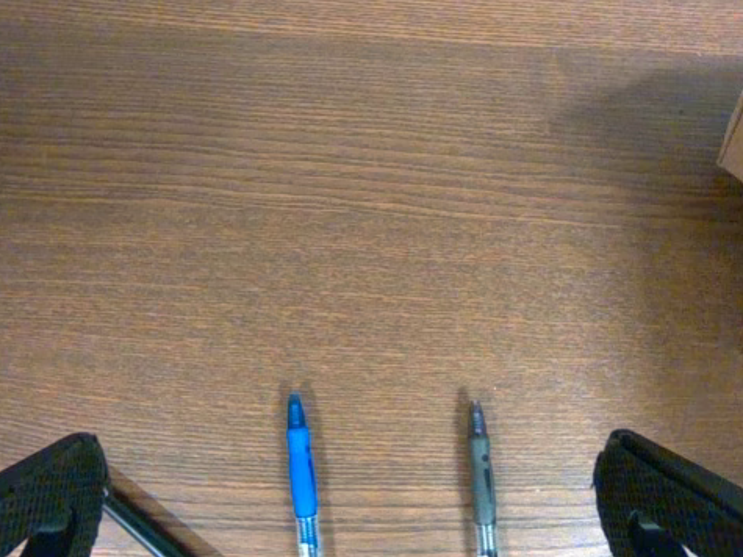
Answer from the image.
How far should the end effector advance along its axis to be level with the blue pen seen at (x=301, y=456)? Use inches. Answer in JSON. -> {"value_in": 4}
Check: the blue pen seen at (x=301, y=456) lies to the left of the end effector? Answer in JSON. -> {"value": true}
